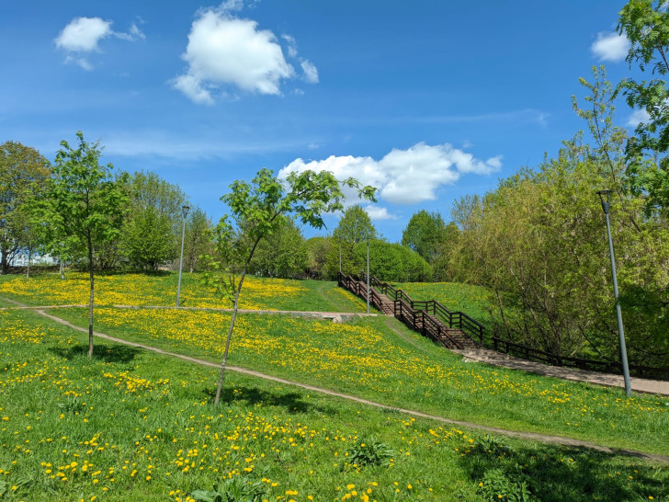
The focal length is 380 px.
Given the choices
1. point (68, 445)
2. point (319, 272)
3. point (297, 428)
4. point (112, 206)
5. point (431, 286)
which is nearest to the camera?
point (68, 445)

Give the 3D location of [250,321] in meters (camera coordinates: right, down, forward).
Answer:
(-4.93, 4.12, 22.16)

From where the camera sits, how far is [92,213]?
1098cm

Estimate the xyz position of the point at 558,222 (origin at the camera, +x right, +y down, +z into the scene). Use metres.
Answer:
(10.79, -1.35, 18.23)

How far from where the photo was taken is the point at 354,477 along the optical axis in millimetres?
5406

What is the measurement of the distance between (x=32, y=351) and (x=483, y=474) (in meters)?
12.8

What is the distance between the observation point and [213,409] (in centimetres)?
784

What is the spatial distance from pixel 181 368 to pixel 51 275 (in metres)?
38.1

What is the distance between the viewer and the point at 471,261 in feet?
75.6

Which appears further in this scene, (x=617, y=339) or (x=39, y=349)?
(x=617, y=339)

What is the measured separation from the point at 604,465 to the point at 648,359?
15.6m

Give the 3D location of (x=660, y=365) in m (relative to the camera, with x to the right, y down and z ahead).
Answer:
(15.31, 5.38, 17.77)

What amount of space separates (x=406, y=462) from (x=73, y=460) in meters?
4.87

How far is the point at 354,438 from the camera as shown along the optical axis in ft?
22.6

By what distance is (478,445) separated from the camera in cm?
691

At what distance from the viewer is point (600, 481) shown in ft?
19.3

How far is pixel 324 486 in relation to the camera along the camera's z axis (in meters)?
5.11

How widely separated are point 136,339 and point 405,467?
14.5m

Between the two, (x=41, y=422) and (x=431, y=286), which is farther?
(x=431, y=286)

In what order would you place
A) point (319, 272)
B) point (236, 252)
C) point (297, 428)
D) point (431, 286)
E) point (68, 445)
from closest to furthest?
point (68, 445), point (297, 428), point (236, 252), point (431, 286), point (319, 272)

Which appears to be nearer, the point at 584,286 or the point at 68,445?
the point at 68,445

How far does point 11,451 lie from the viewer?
5.36 metres

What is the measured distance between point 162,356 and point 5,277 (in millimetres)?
33715
